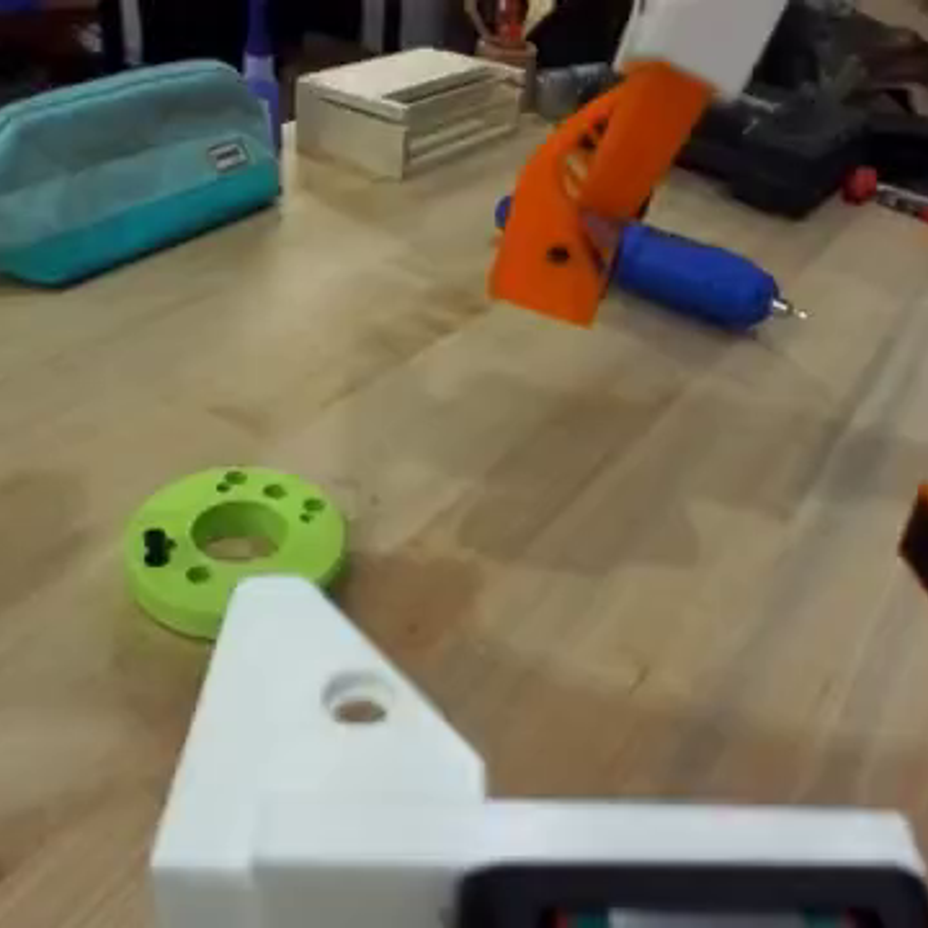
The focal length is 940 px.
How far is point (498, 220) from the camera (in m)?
0.695
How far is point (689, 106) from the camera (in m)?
0.271
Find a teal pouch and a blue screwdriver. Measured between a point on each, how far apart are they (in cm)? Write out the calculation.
Teal pouch: at (114, 163), depth ≈ 57.9 cm
Blue screwdriver: at (686, 274), depth ≈ 61.6 cm
Offset in the image plane ≈ 36.6 cm
Depth offset = 61.6 - 57.9 = 3.7 cm
Distance = √(offset in the image plane² + depth offset²) = √(36.6² + 3.7²) = 36.8 cm
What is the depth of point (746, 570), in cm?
43.7
